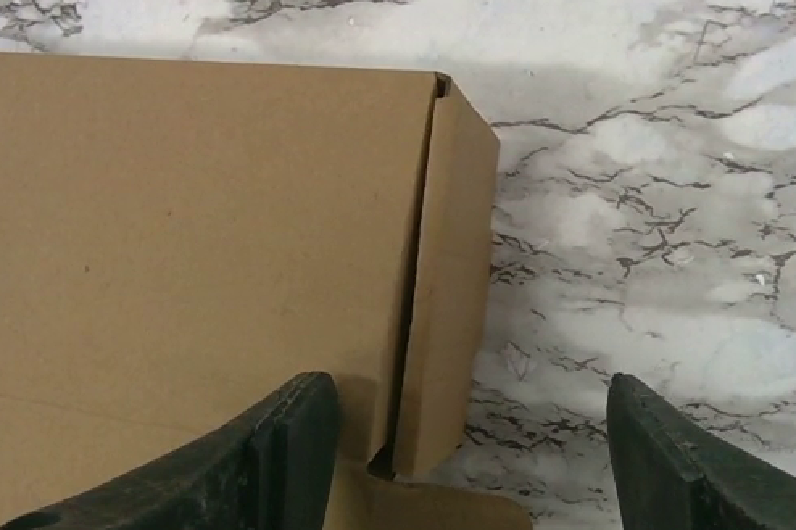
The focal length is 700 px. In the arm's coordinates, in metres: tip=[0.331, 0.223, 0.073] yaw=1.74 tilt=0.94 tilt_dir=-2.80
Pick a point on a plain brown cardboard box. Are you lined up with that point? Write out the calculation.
Plain brown cardboard box: at (132, 232)
Going straight down, the gripper lands at: (527, 372)
Gap right in the picture ~ -0.087 m
Gap up in the picture ~ 0.038 m
Picture right, in the arm's axes = (cos(yaw), sin(yaw)) = (cos(1.74), sin(1.74)) = (-0.168, 0.986)
Picture up, in the arm's axes = (-sin(yaw), cos(yaw)) = (-0.986, -0.168)
Move = gap right * picture right + gap up * picture up = -0.087 * (-0.168, 0.986) + 0.038 * (-0.986, -0.168) = (-0.023, -0.092) m
New position = tip + move = (0.331, 0.223) + (-0.023, -0.092) = (0.308, 0.131) m
Length of the move = sqrt((-0.023)**2 + (-0.092)**2) = 0.095 m
Lined up (within 0.02 m)? 0.095 >= 0.02, so no
